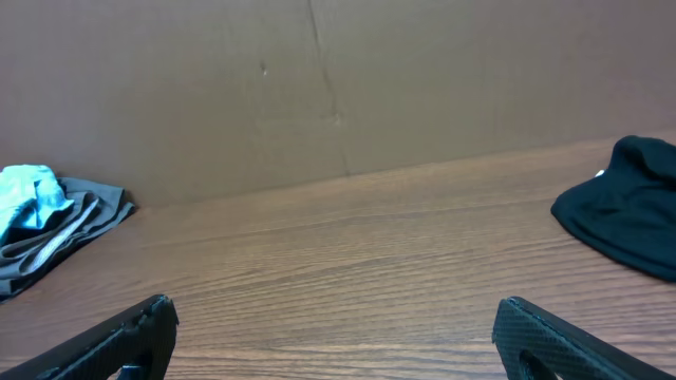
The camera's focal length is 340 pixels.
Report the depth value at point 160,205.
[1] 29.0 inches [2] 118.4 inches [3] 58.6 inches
[1] 29.0 inches
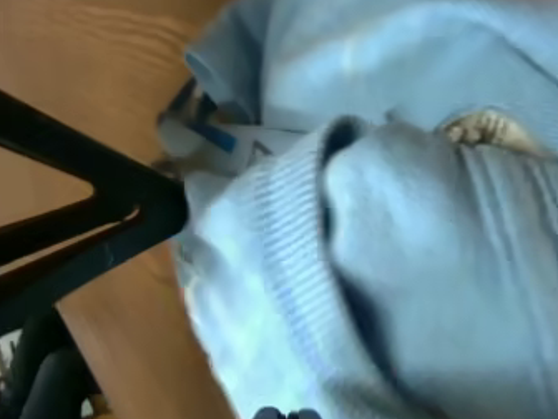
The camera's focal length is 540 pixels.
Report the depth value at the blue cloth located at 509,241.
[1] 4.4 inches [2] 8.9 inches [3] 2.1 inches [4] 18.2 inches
[1] 4.4 inches
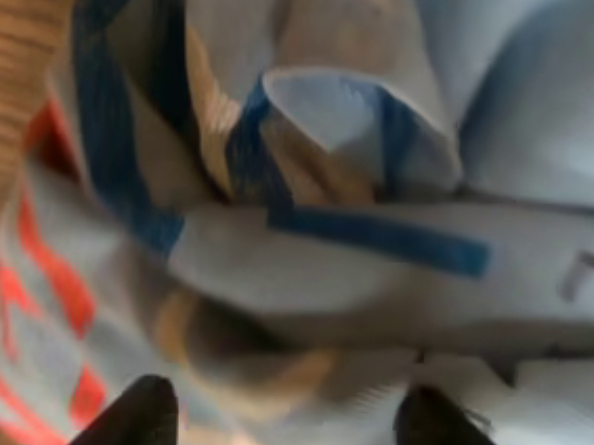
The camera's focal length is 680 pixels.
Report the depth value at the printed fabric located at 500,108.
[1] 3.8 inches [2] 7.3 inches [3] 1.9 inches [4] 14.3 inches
[1] 3.8 inches
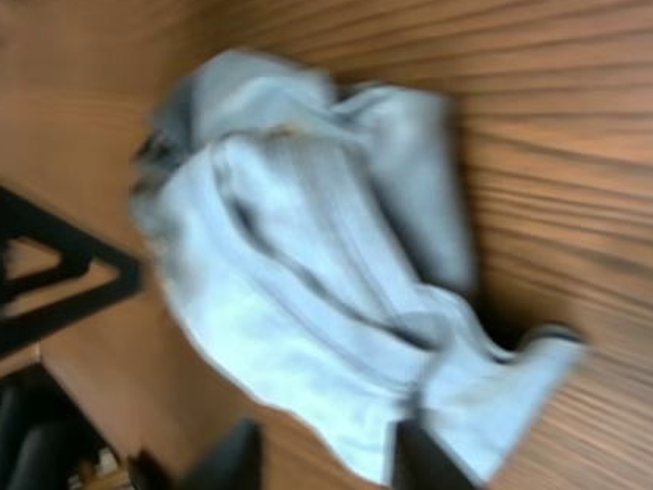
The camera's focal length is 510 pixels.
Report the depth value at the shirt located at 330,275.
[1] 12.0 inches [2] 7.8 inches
[2] 7.8 inches
